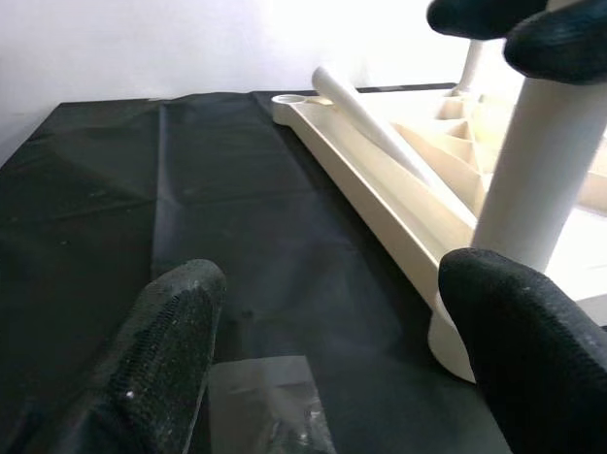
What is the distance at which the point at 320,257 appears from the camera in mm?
309

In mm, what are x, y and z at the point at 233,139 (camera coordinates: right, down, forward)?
(-93, -116, 520)

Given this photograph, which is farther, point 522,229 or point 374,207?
point 374,207

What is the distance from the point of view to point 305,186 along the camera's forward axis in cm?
40.6

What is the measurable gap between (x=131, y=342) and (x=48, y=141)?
56.1 cm

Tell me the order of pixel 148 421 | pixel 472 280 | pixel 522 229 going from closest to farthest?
1. pixel 148 421
2. pixel 472 280
3. pixel 522 229

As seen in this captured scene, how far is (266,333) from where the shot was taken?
0.24m

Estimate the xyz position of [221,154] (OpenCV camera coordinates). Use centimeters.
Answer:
(-10.0, -8.8, 48.0)

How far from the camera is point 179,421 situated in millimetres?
68

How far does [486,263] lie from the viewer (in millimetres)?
85

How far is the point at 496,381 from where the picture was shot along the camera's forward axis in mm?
75

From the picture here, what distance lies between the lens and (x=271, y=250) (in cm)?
31.6

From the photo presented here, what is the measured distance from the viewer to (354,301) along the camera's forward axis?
269mm

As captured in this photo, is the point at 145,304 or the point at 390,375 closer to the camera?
the point at 145,304

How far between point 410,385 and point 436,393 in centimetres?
1.4

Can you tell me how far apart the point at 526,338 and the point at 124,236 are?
32.6 cm

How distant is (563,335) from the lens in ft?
0.20

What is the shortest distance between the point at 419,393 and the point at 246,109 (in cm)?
53.7

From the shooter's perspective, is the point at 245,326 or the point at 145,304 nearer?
the point at 145,304

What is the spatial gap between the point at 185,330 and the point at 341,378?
16.3cm

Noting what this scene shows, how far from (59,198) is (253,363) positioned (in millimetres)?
288

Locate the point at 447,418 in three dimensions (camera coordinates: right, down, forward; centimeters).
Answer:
(7.3, 9.7, 19.7)

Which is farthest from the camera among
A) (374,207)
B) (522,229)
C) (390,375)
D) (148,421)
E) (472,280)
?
(374,207)
